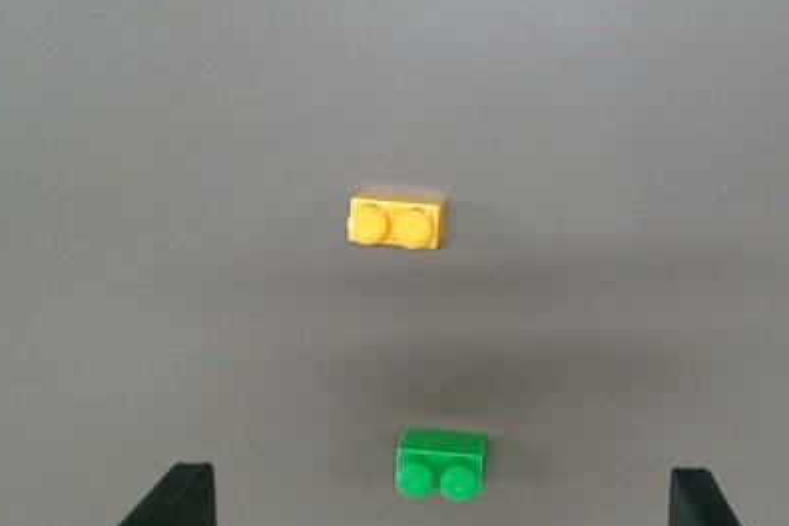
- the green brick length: 6.2 centimeters
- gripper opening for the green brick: 4.1 centimeters
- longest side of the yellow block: 6.2 centimeters
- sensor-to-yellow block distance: 52.9 centimeters
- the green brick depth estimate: 56.1 centimeters
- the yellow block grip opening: 3.7 centimeters
